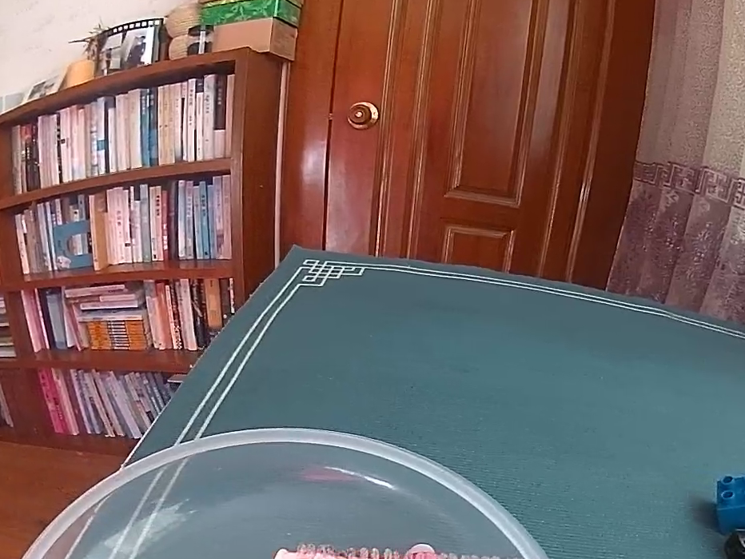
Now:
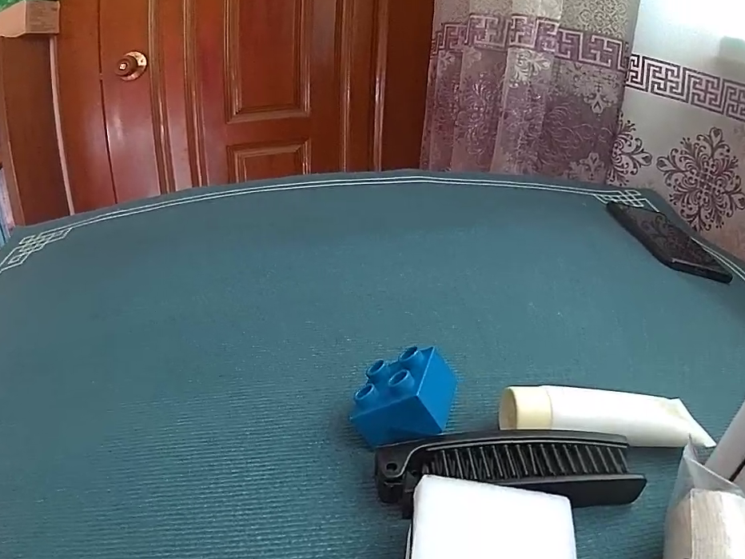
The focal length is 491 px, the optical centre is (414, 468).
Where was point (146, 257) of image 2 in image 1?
[478, 328]
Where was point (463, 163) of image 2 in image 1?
[678, 298]
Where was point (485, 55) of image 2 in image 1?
[713, 208]
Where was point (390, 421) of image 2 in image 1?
[739, 515]
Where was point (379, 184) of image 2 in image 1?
[627, 308]
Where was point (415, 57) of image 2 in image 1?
[618, 172]
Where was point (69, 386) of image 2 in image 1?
[472, 428]
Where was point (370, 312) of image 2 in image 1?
[682, 432]
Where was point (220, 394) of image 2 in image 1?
[611, 471]
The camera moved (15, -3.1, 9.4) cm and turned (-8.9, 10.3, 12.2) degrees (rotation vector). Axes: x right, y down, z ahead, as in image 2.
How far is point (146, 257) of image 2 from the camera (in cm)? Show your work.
Same point in image 1: (478, 328)
Lens distortion: too large to triangulate
Estimated depth ≈ 30.5 cm
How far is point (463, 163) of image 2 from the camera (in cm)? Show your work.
Same point in image 1: (678, 298)
Lens distortion: too large to triangulate
Estimated depth ≈ 55.0 cm
